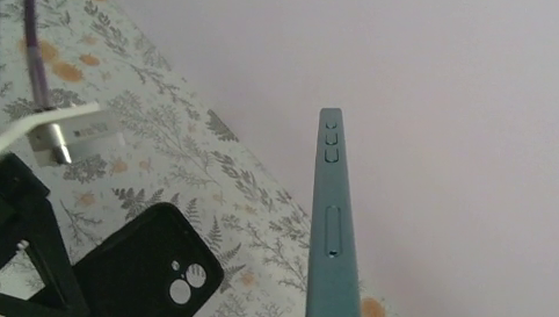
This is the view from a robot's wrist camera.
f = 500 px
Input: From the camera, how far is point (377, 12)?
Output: I'd estimate 19.9 in.
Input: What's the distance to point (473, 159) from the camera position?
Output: Looks like 19.1 in.
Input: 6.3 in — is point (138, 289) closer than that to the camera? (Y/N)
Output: N
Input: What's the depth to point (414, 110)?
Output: Approximately 20.1 in.
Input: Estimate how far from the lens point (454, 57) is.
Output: That's 18.4 in.
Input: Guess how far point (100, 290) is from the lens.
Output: Point (100, 290) sits about 12.6 in away.
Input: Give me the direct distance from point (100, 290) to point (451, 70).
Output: approx 14.2 in
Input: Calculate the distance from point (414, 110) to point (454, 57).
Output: 2.7 in
